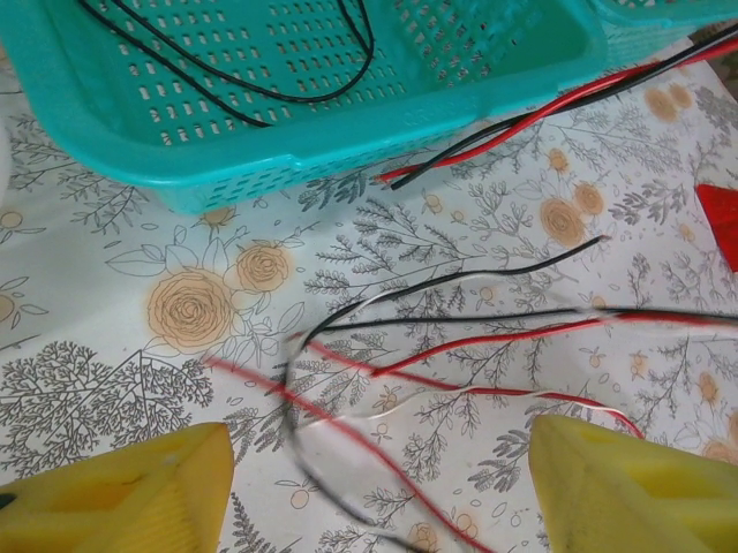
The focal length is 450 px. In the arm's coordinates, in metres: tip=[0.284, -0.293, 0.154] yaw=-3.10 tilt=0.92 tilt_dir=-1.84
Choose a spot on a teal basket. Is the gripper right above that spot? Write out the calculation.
Teal basket: at (457, 62)
Where the gripper would land: (274, 458)
Gap right in the image ≈ 0.096 m
Gap up in the image ≈ 0.244 m
Image right, in the arm's axes = (cos(yaw), sin(yaw)) = (cos(-3.10), sin(-3.10)) = (-0.999, -0.042)
Image up, in the arm's axes = (-sin(yaw), cos(yaw)) = (0.042, -0.999)
Move = gap right * image right + gap up * image up = 0.096 * (-0.999, -0.042) + 0.244 * (0.042, -0.999) = (-0.086, -0.248) m
Goal = tip + move = (0.284, -0.293) + (-0.086, -0.248) = (0.198, -0.541) m
Length of the move = sqrt((-0.086)^2 + (-0.248)^2) = 0.262 m
Lined up (within 0.02 m)? 0.262 >= 0.02, so no
